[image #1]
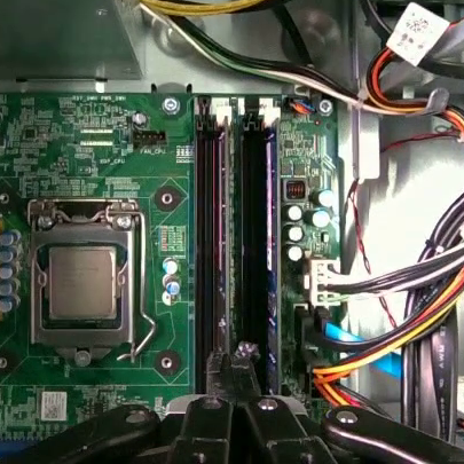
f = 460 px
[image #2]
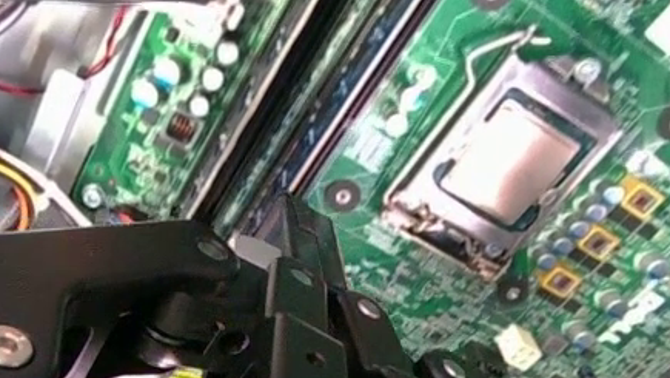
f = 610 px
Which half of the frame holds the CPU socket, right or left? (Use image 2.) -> Right.
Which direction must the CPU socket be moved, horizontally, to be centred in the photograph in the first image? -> Right.
